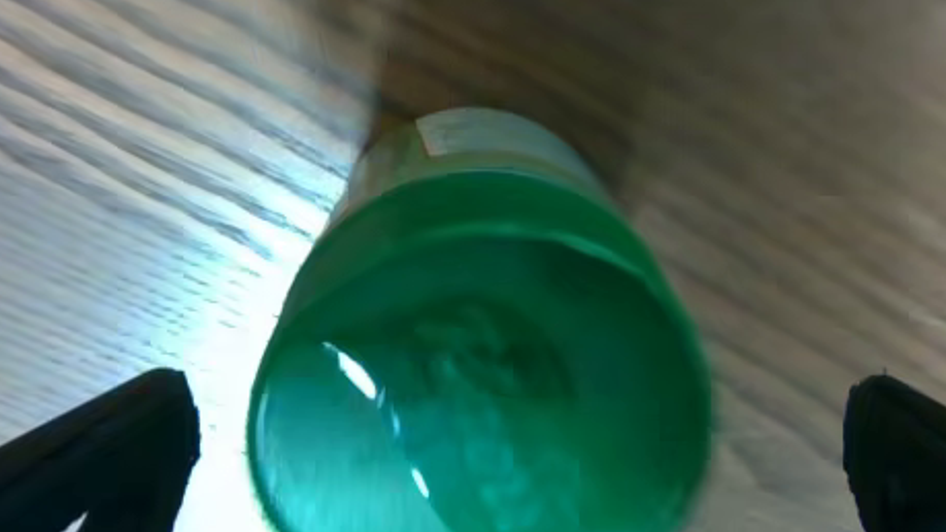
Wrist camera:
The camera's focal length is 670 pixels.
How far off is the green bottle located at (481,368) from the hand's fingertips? Around 0.010 m to the green bottle located at (481,368).
